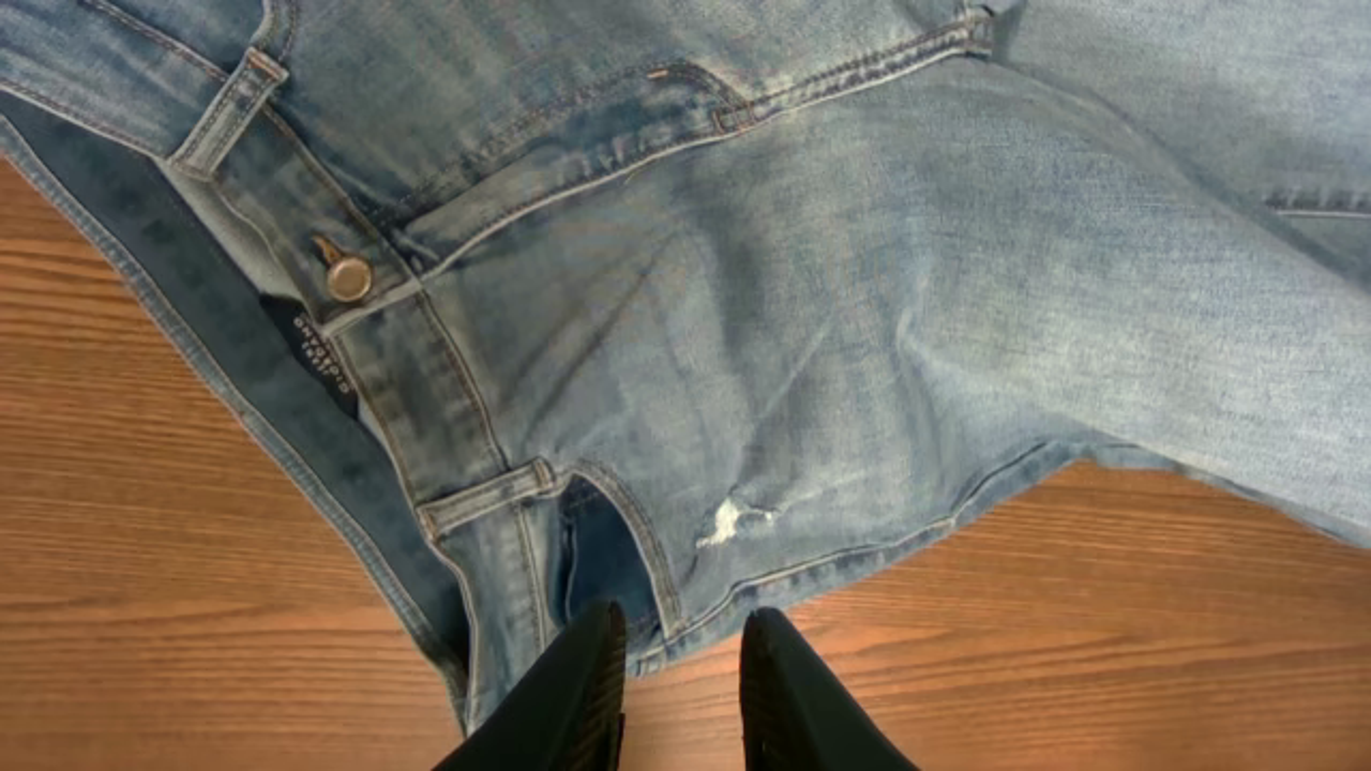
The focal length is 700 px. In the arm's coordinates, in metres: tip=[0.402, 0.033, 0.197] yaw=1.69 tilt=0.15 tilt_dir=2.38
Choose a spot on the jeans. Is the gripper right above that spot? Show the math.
Jeans: at (658, 288)
Going straight down, the gripper lands at: (629, 295)
Gap right in the image ≈ 0.012 m
Gap up in the image ≈ 0.004 m
Image right, in the arm's axes = (cos(yaw), sin(yaw)) = (cos(1.69), sin(1.69)) = (-0.119, 0.993)
Image up, in the arm's axes = (-sin(yaw), cos(yaw)) = (-0.993, -0.119)
Move = gap right · image right + gap up · image up = 0.012 · (-0.119, 0.993) + 0.004 · (-0.993, -0.119) = (-0.005, 0.011) m
New position = tip + move = (0.402, 0.033) + (-0.005, 0.011) = (0.397, 0.044) m
Length of the move = √((-0.005)² + 0.011²) = 0.012 m
Lined up (within 0.02 m)? 0.012 < 0.02, so yes
